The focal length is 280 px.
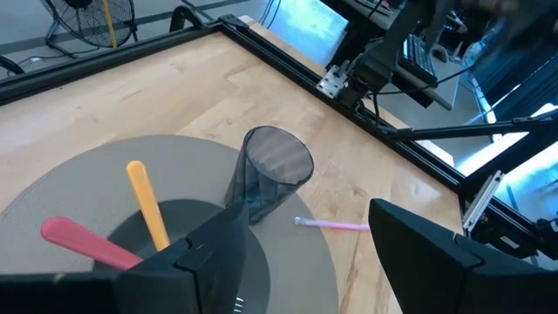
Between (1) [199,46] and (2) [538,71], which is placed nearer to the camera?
(1) [199,46]

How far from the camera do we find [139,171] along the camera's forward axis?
27.2cm

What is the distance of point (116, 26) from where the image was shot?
5.046 ft

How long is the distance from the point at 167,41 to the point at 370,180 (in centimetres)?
49.3

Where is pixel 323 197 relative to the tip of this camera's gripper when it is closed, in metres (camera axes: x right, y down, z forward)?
(0.062, 0.045, 0.377)

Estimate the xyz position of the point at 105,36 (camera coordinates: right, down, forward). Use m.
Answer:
(-1.028, -0.726, 1.640)

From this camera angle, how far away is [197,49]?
61.3cm

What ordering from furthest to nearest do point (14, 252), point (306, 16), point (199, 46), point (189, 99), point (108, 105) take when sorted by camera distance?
point (306, 16) > point (199, 46) > point (189, 99) > point (108, 105) > point (14, 252)

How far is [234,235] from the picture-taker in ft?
0.279

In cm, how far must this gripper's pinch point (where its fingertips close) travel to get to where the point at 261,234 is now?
29.1

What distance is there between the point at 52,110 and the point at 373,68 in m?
0.577

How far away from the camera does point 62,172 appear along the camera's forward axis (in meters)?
0.324

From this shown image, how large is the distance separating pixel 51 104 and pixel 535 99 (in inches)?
198.67

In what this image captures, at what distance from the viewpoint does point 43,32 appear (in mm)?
1638

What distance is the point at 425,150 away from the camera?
29.05 inches

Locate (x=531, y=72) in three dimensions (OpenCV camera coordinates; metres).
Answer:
(3.466, -1.209, 3.875)

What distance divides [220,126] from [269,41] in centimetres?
40.5

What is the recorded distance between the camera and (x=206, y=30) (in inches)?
25.94

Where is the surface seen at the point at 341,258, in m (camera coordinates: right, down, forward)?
(0.089, 0.146, 0.418)

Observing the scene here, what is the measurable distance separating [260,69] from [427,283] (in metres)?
0.659

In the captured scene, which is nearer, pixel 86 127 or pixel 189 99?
pixel 86 127

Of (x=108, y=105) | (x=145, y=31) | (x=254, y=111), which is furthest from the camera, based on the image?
(x=145, y=31)

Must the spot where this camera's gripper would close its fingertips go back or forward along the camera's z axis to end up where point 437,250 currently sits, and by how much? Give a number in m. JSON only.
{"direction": "back", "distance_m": 0.043}

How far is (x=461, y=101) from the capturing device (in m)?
4.306

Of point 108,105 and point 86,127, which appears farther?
point 108,105

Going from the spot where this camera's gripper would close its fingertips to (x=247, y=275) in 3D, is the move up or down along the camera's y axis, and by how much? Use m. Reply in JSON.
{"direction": "down", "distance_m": 0.110}

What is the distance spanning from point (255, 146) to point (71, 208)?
21.5 cm
